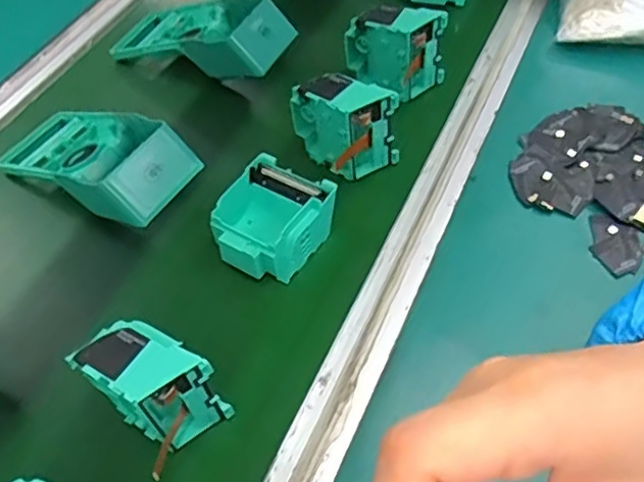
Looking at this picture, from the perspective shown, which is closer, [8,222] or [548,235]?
[548,235]

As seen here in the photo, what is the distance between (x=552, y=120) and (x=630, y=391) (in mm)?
387

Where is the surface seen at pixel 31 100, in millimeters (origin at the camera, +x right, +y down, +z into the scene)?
(-293, -142, 630)

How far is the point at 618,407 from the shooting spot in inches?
6.44

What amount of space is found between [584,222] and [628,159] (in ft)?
0.240

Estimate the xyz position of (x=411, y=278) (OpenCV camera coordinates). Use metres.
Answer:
(0.063, 0.027, 0.439)

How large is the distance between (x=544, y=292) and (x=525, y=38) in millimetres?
281

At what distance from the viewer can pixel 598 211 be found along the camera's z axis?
1.486 feet

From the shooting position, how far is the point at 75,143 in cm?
55.1

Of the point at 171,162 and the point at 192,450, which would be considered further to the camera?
the point at 171,162

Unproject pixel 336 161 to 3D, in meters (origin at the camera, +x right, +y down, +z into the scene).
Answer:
(0.012, -0.065, 0.507)

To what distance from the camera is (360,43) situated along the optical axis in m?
0.546

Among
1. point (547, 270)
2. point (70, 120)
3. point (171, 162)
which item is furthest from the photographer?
point (70, 120)

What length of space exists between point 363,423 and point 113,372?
151 millimetres

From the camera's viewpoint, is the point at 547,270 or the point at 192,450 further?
the point at 547,270

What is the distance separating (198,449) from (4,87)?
0.457 meters

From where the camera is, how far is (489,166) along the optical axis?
494 mm

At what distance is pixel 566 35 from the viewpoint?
1.861 feet

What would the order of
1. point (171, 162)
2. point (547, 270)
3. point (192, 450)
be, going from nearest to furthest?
point (192, 450) → point (547, 270) → point (171, 162)

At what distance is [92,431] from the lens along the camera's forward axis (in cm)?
39.9

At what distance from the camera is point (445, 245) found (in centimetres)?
45.7

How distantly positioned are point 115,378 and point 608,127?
412 mm

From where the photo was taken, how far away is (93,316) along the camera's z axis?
464 mm
